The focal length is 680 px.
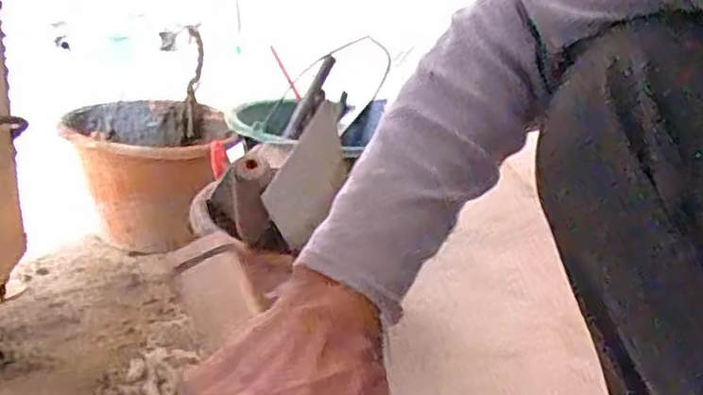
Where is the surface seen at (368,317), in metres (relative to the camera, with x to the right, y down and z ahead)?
(0.008, 0.058, 0.327)

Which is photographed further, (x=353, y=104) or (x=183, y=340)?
(x=353, y=104)

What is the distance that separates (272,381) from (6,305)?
60.1 centimetres

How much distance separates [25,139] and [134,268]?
1414 millimetres

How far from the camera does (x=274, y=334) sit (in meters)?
0.311

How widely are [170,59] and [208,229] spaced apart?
189.8cm

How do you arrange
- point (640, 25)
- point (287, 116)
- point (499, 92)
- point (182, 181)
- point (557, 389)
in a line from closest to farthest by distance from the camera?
1. point (640, 25)
2. point (499, 92)
3. point (557, 389)
4. point (182, 181)
5. point (287, 116)

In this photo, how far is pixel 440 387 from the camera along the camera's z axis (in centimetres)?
75.5

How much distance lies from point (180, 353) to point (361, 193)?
45.9 centimetres

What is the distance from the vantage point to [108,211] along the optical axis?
890mm

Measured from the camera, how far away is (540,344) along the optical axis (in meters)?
0.818

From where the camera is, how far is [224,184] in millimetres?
714

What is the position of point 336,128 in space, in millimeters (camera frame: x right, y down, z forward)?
(-24, -112, 1105)

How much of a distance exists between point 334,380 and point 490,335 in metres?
0.594

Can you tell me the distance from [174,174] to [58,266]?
0.620ft

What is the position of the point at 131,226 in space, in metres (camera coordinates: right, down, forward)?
(-0.296, 0.039, 0.910)

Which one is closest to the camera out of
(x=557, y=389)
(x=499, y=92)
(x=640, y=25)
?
(x=640, y=25)

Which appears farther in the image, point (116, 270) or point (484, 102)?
point (116, 270)

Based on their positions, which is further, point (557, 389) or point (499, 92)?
point (557, 389)

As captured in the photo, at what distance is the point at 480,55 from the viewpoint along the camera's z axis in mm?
364

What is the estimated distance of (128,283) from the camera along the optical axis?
843 millimetres

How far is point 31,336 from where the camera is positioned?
737 millimetres

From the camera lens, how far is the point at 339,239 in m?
0.341
